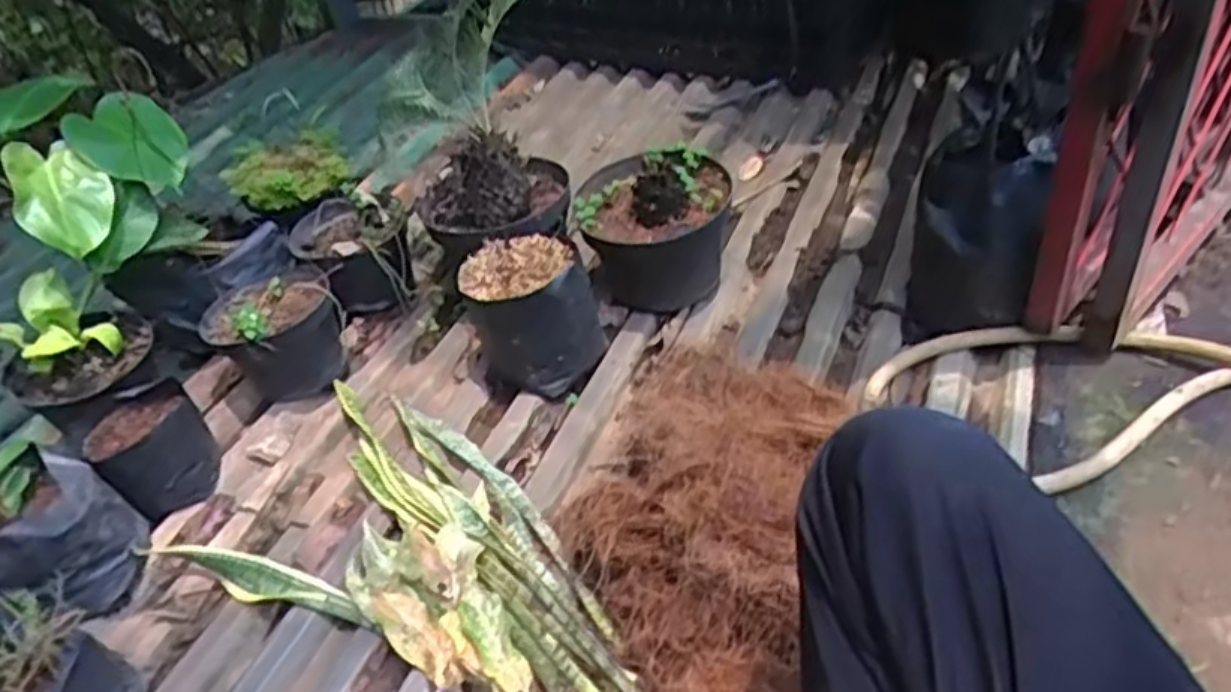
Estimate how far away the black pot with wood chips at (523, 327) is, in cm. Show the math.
Edge pixels: (501, 239), (556, 399)
Physical size: about 22.0 cm
Size in the image = sqrt((556 - 501)^2 + (399 - 239)^2) = 169 px
Focal length: about 870 px
Distance = focal length * physical size / size in the image = 870 * 22.0 / 169 = 113.3 cm
